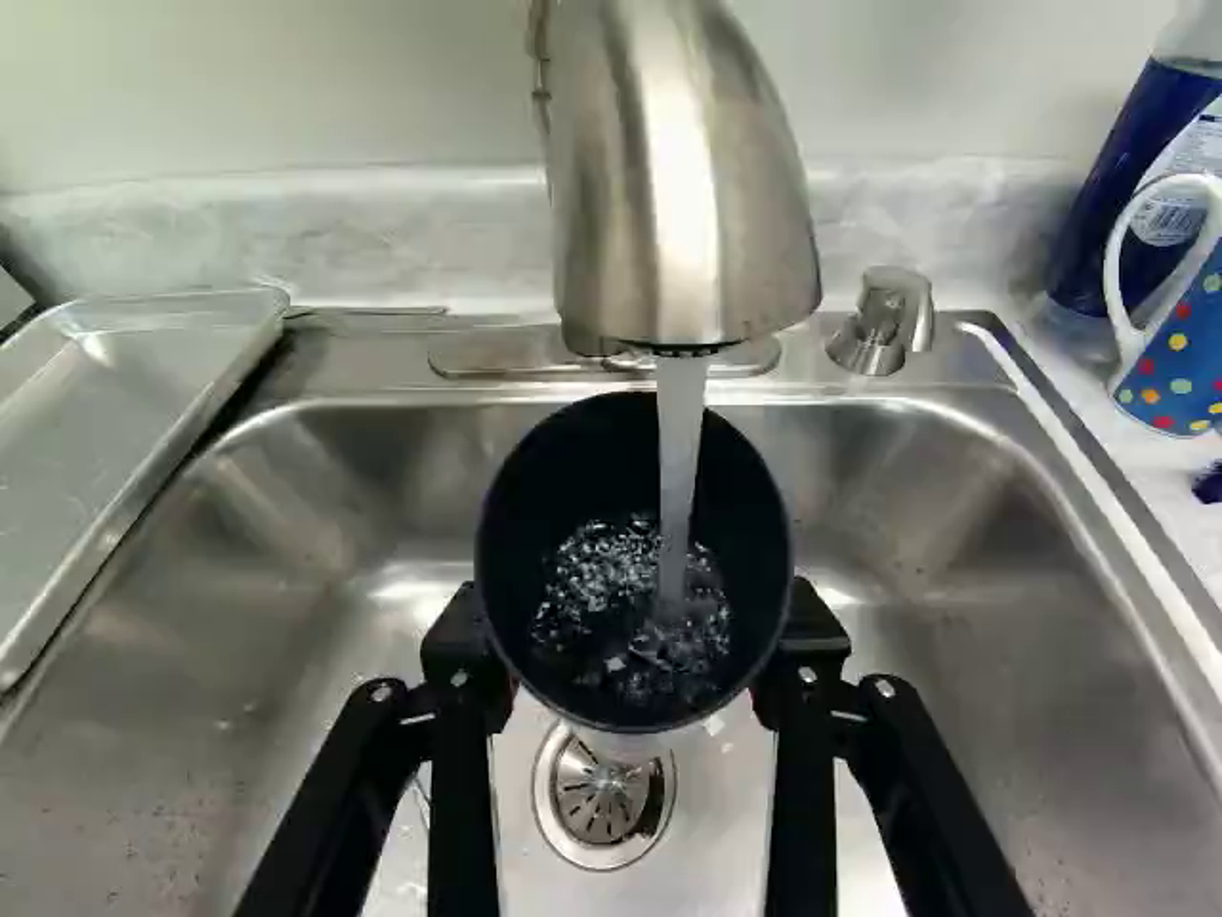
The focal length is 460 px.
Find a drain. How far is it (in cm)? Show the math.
Pixel: (604, 810)
Edges: (533, 783), (664, 823)
Size in pixels = √((664 − 533)² + (823 − 783)²) = 137 px
Physical size ≈ 10.6 cm
Depth = focal length × physical size / size in pixels = 460 × 10.6 / 137 = 35.6 cm
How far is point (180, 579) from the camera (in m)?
0.268
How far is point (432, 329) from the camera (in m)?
0.373
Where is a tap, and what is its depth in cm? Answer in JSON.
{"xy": [684, 253], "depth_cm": 7.7}
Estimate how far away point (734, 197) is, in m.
0.076
